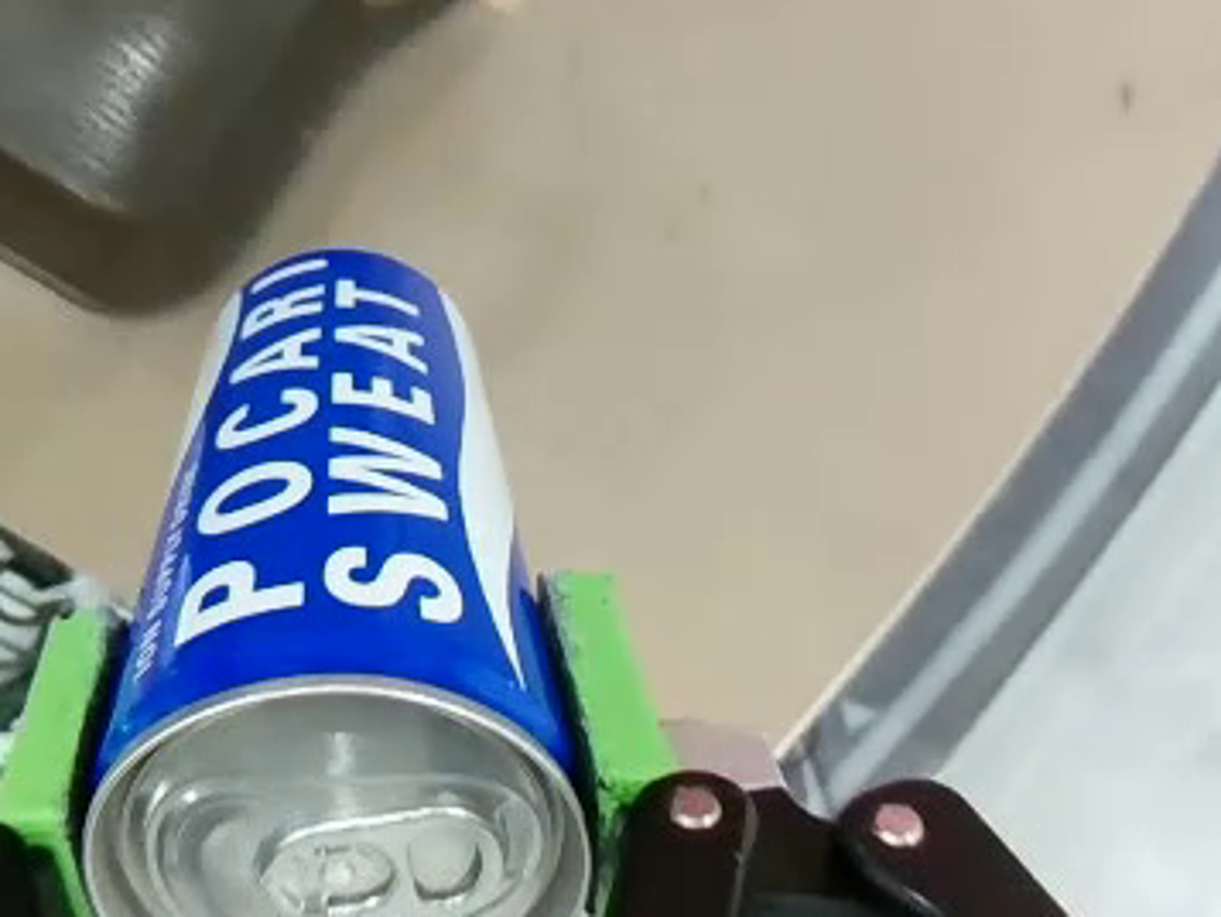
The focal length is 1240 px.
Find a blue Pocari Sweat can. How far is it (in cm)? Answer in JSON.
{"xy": [336, 833], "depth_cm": 11.1}
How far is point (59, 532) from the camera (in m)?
0.506
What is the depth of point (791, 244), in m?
0.525
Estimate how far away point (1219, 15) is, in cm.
53.5
